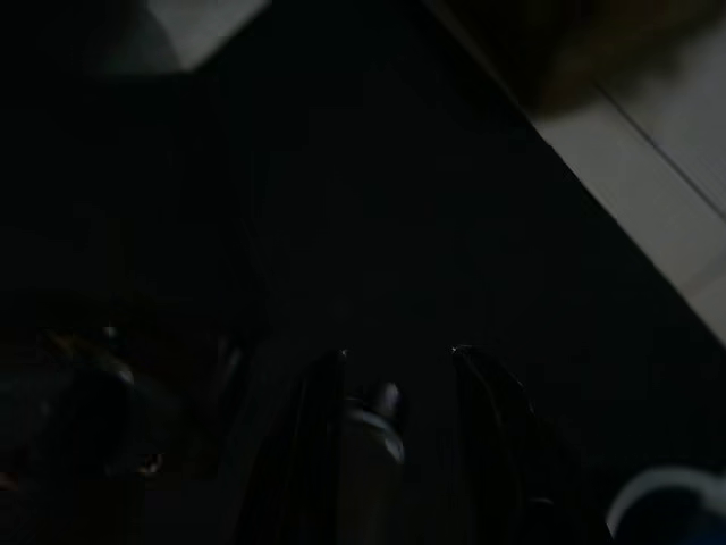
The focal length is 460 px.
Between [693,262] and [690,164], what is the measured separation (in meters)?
0.130

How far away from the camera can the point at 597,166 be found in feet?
2.013

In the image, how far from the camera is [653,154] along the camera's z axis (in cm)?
60.5

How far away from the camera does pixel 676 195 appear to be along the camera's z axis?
1.957 ft

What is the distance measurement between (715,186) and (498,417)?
26.69 inches

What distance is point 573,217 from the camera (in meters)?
0.614

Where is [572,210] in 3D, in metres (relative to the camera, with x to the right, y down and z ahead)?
(0.282, -0.076, 0.616)

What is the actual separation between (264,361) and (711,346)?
1.900 ft

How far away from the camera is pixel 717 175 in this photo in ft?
1.935

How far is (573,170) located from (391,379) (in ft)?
1.221

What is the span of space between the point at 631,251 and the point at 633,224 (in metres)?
0.036

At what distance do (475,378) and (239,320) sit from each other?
604mm

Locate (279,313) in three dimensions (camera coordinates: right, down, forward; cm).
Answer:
(-11.9, 6.7, 65.4)

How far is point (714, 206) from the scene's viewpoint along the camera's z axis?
584 mm

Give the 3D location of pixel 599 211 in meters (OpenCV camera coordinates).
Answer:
(0.315, -0.073, 0.608)

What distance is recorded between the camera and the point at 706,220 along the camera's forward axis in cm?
58.8

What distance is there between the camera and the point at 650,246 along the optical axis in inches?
23.40

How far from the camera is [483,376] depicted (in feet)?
0.304
